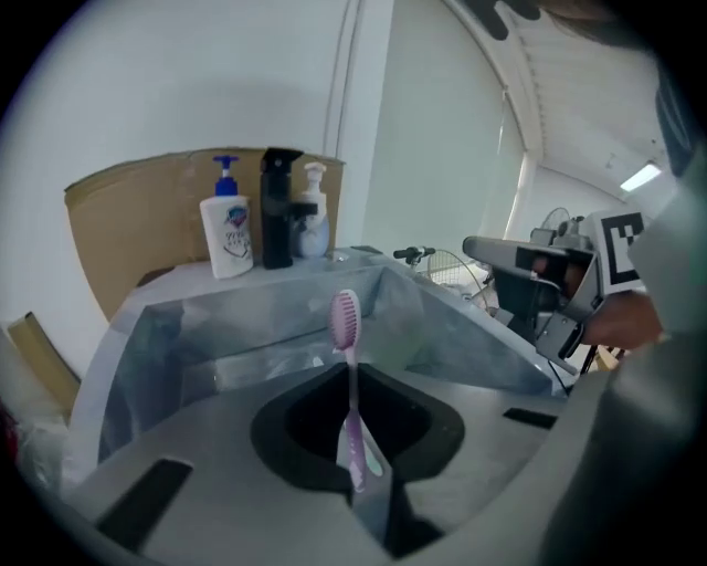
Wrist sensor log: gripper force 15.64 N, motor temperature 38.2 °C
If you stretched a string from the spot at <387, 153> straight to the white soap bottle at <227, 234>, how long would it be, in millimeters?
725 millimetres
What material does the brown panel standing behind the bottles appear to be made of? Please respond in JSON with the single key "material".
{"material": "cardboard"}
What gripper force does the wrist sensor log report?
The reported gripper force is 15.64 N.
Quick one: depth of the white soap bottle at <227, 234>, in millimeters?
189 millimetres
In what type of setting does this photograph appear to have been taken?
An indoor room with white walls
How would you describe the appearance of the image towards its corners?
The corners are darkened to black, as is typical of a wide-angle fisheye lens.
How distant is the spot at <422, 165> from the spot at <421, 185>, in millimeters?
108 millimetres
